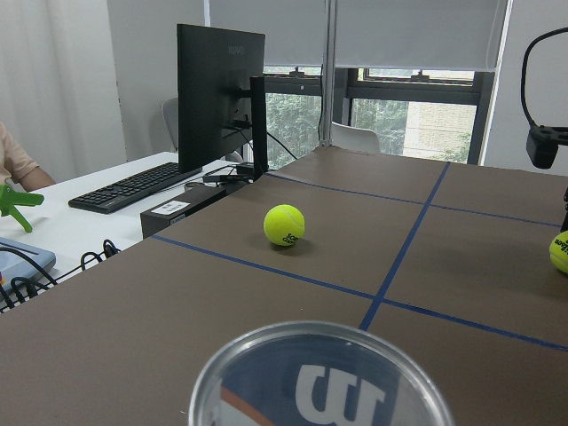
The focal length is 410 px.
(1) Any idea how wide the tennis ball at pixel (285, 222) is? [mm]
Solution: About 65 millimeters
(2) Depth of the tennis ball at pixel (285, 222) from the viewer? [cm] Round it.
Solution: About 66 centimeters
